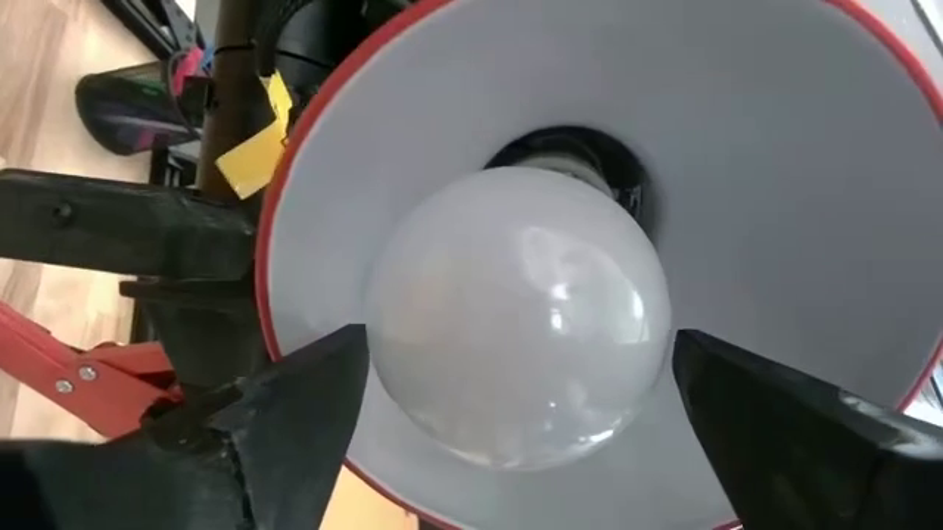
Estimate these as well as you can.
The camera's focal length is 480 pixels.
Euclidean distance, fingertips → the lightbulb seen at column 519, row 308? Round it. 2 cm
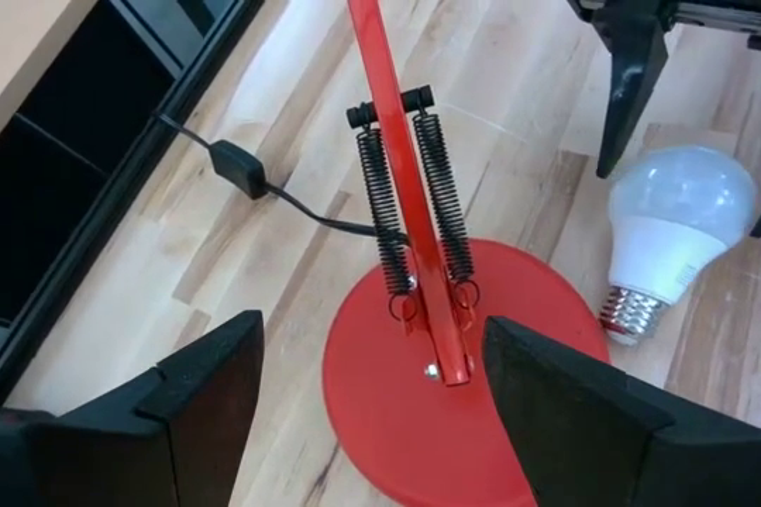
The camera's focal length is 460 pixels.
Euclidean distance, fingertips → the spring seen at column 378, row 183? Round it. 8 cm
